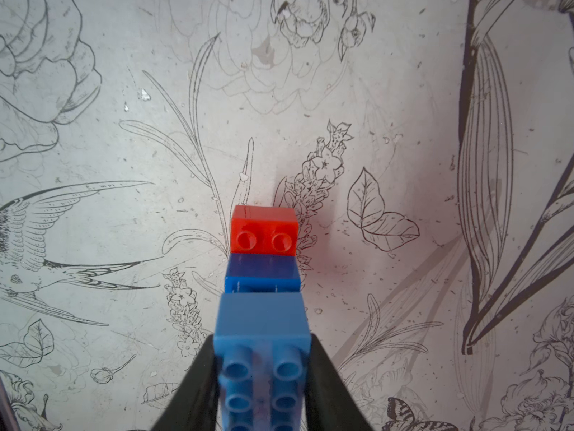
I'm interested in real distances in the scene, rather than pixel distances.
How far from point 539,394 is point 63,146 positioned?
0.45 m

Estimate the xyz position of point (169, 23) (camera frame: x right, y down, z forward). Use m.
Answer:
(-0.065, -0.099, 0.125)

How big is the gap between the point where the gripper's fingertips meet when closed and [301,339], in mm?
22

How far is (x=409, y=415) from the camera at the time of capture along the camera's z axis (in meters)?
0.26

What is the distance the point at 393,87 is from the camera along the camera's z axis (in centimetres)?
15.1

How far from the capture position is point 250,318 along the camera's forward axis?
0.284ft

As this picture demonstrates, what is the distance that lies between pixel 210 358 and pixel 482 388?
29.5 cm

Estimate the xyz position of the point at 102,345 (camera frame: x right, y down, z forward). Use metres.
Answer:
(-0.164, 0.107, 0.199)

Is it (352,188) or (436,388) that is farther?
(436,388)

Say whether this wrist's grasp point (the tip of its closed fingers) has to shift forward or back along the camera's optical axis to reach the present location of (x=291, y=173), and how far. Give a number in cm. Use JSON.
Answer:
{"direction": "forward", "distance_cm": 6.7}

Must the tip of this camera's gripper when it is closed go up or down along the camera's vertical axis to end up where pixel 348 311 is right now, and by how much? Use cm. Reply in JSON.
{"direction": "down", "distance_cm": 2.5}

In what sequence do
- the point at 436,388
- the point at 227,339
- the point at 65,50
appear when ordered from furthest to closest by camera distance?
1. the point at 436,388
2. the point at 65,50
3. the point at 227,339

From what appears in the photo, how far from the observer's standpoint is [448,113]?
16.0 cm

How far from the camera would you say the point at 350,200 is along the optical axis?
174mm

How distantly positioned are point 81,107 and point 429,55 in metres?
0.21

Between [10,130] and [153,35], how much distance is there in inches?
4.32

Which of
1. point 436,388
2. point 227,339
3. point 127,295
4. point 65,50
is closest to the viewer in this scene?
point 227,339

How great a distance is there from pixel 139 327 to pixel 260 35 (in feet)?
0.73

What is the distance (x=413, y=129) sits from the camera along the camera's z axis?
0.16m

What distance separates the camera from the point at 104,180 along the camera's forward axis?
0.494ft

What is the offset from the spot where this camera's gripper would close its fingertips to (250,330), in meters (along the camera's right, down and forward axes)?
(-0.003, -0.013, -0.013)

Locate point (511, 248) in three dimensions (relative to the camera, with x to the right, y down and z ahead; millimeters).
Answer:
(164, 22, 200)

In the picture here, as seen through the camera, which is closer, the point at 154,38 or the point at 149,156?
the point at 154,38

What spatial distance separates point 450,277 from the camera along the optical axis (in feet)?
0.67

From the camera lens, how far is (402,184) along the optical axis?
174 millimetres

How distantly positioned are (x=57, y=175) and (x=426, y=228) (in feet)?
0.85

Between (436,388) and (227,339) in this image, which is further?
(436,388)
